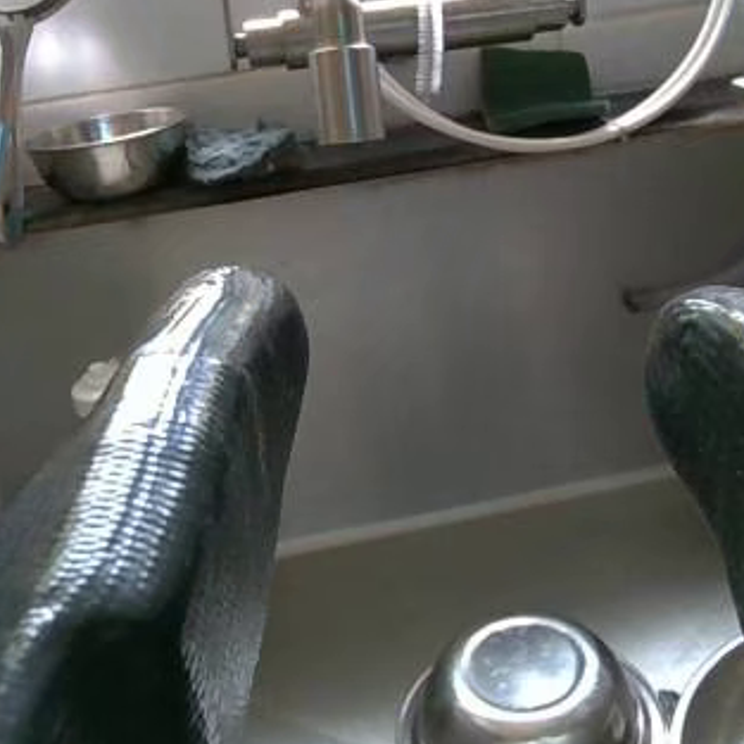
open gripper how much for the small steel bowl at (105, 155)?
3.0 in or so.
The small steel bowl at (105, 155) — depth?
Depth: 18.9 in.
